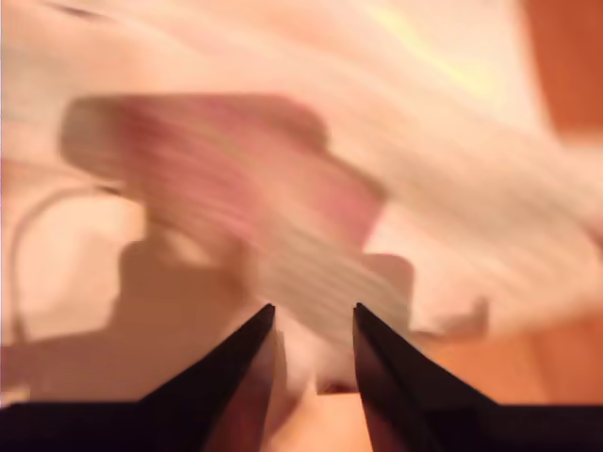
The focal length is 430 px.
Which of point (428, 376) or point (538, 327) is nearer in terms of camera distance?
point (428, 376)

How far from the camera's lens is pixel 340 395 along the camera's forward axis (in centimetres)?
17.5

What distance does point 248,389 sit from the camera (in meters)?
0.10

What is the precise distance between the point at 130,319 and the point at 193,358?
2.9cm

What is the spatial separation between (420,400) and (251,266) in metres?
0.11

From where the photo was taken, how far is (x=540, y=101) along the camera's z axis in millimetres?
210

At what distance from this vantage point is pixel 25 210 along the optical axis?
0.17 meters

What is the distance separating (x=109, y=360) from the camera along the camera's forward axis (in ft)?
0.55

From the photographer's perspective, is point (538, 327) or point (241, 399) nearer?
point (241, 399)

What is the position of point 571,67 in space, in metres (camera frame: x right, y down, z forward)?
(0.132, -0.080, 0.215)

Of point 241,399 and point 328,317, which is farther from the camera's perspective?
point 328,317

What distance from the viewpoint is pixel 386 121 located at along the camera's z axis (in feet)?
0.65

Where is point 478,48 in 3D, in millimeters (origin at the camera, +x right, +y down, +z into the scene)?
(83, -86, 209)

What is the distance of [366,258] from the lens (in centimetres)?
18.6

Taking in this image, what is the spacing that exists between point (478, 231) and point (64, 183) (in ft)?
0.58

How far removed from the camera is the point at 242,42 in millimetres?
192

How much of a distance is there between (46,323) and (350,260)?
0.12m

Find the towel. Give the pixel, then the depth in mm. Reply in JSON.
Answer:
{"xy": [311, 188], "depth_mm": 187}
